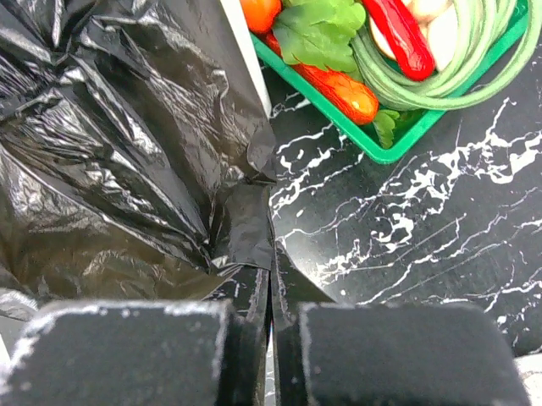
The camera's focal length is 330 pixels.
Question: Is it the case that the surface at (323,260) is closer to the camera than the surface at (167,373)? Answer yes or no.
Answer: no

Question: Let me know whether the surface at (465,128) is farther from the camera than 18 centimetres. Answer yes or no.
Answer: yes

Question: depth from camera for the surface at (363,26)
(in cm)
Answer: around 33.6 centimetres

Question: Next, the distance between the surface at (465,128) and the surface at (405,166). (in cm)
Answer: around 7.5 centimetres

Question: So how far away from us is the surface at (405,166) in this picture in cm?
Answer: around 36.8 centimetres

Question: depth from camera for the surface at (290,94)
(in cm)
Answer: around 39.9 centimetres

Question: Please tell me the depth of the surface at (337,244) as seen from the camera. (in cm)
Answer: around 37.9 centimetres

